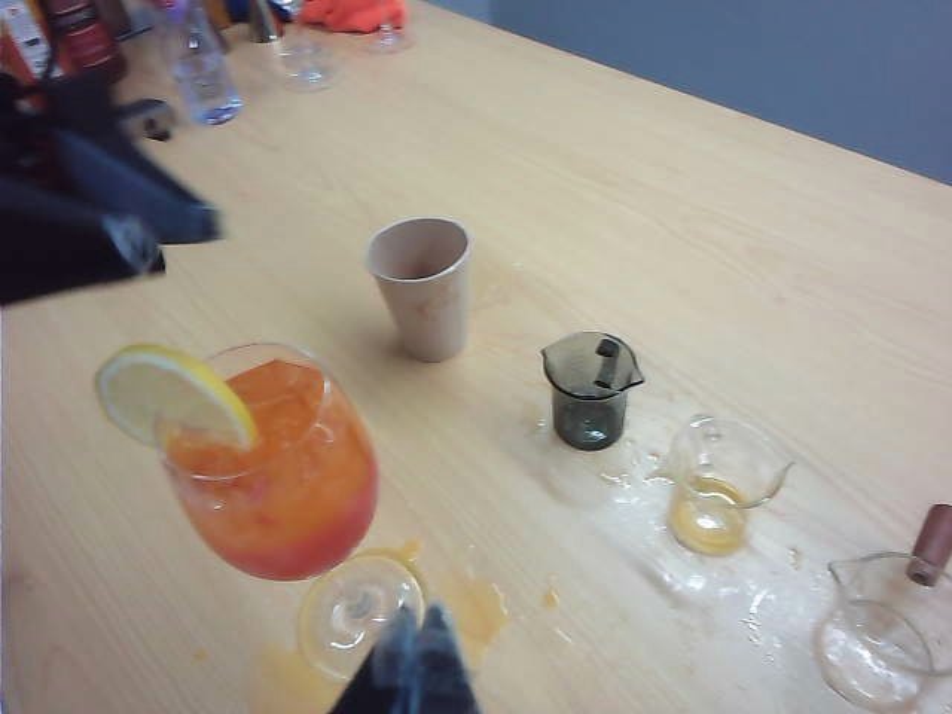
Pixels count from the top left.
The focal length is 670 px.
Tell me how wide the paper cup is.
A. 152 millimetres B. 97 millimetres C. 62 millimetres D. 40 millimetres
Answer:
C.
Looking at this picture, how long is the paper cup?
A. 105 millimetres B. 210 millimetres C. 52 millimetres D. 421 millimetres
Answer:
A.
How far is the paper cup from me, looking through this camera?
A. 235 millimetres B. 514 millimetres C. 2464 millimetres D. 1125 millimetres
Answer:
B.
